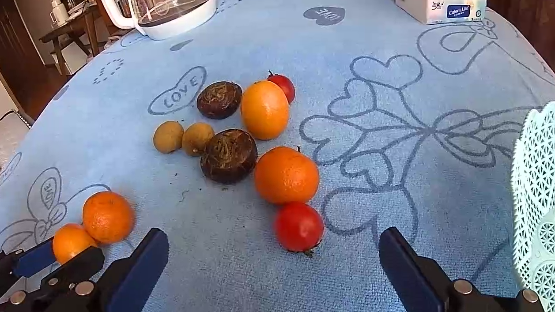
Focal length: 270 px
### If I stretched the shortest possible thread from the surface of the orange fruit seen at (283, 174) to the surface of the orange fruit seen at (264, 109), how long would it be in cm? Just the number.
3.6

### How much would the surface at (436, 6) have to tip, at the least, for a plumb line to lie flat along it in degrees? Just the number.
4

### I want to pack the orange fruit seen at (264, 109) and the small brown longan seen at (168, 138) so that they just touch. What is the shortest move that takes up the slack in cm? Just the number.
5.6

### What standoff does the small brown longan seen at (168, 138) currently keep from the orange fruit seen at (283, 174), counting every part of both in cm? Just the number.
8.7

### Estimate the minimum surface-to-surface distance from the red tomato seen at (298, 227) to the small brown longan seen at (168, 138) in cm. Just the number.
11.5

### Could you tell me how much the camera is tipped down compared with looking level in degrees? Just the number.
50

